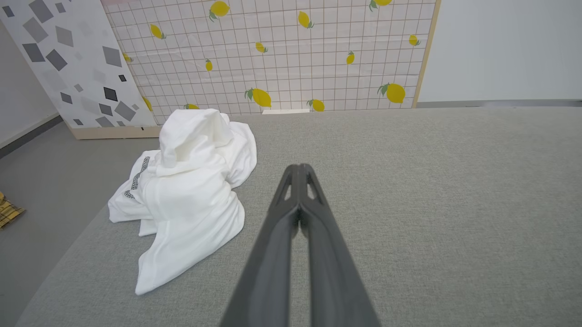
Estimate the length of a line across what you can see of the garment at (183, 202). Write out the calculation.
Actual size ~ 26.1 cm
Edge pixels: (138, 264), (242, 123)
Size in the image = sqrt((242 - 138)**2 + (264 - 123)**2) = 175 px
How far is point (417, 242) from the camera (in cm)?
23.1
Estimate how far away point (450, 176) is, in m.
0.296
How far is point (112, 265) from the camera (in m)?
0.247
